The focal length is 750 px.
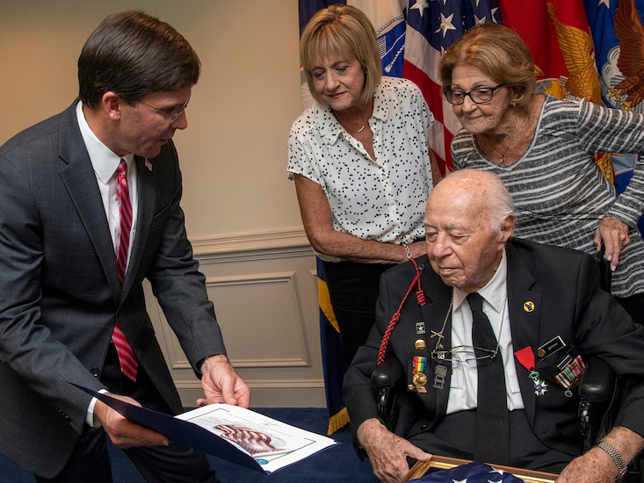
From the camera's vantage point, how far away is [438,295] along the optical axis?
2296 mm

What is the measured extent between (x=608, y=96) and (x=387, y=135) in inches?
45.9

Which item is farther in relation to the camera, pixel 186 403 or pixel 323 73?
pixel 186 403

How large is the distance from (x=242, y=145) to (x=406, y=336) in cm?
226

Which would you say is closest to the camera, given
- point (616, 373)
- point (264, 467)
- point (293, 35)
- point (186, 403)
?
point (264, 467)

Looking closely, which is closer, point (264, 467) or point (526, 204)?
point (264, 467)

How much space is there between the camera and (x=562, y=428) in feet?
6.91

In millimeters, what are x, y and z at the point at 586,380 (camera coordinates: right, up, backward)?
(710, -374, -1999)

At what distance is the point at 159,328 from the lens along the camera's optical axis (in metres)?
4.66

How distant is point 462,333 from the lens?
2.22 meters

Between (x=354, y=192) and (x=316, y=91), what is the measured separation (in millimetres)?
393

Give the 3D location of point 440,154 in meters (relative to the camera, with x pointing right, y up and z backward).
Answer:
(0.55, 0.40, -3.49)

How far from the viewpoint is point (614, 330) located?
211 centimetres

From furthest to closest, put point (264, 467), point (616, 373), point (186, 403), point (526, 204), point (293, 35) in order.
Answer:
point (186, 403)
point (293, 35)
point (526, 204)
point (616, 373)
point (264, 467)

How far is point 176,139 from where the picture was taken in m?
4.45

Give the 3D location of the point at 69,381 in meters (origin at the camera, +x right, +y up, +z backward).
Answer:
(-0.62, -0.35, -1.86)

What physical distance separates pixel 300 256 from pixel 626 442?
2556mm

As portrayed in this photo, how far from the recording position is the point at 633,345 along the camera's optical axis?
207 cm

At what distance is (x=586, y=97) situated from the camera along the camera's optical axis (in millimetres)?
3202

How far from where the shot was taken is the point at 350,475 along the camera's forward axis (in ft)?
11.6

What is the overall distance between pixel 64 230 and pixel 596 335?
1.49 meters

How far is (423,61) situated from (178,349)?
7.74ft
